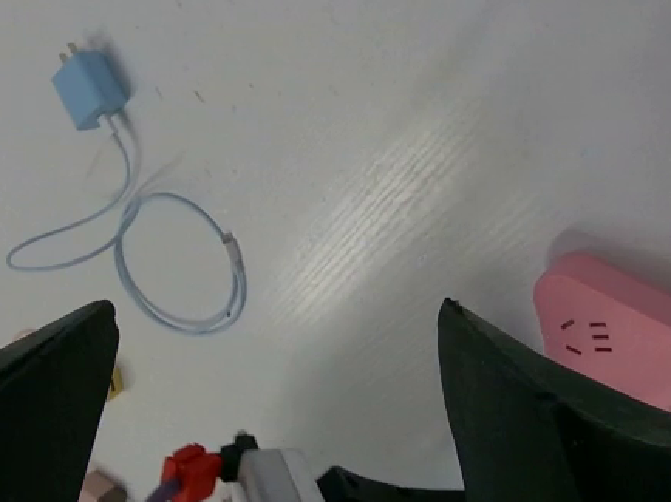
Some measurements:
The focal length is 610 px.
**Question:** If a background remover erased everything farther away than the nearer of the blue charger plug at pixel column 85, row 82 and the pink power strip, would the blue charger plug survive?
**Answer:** No.

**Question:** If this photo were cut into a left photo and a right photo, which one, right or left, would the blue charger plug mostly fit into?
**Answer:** Left.

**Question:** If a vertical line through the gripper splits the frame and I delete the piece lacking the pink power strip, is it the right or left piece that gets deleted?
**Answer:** Left.

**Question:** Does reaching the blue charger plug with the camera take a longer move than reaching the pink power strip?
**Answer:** Yes.

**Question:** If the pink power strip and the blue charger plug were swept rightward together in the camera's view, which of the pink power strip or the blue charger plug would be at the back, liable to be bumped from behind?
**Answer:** The blue charger plug.

